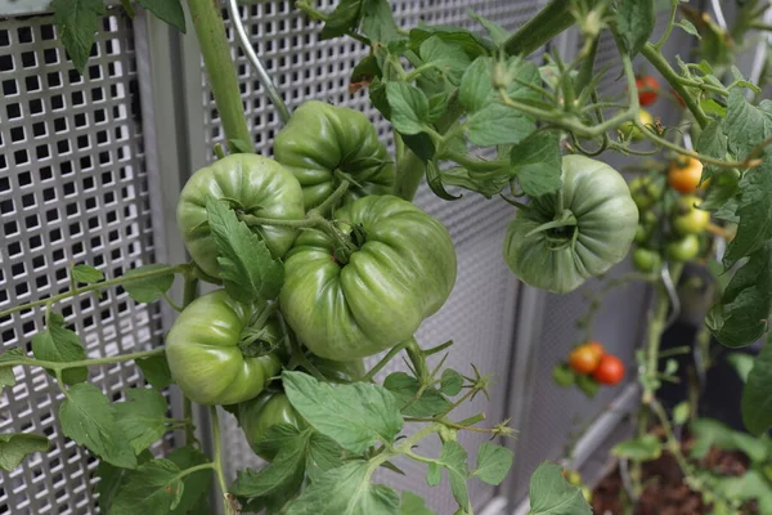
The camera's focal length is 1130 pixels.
(1) how far away is the green leaf @ (345, 410) from the camera in this shot
Use a full sentence.
Solution: The green leaf @ (345, 410) has a depth from the camera of 582 mm.
(2) What's the camera's distance to the large green tomato @ (368, 280)? Use a full sentence.
Solution: The picture puts the large green tomato @ (368, 280) at a depth of 644 mm.
(3) Give me the range from the camera to the point at (716, 147). Use a full sentence.
Solution: The point at (716, 147) is at a depth of 673 mm.
(4) What is the distance between the camera and the point at (167, 146)? Use a full sentence.
Solution: From the viewpoint of this photo, the point at (167, 146) is 806 mm away.
(5) How far off is the large green tomato @ (368, 280) from the green leaf @ (345, 410)? Use a full sentence.
Solution: The distance separating the green leaf @ (345, 410) and the large green tomato @ (368, 280) is roughly 91 mm.
(6) Depth of the point at (382, 265) from the viewer? Use a full sentence.
Solution: Along the camera's viewing axis, the point at (382, 265) is 651 mm out.
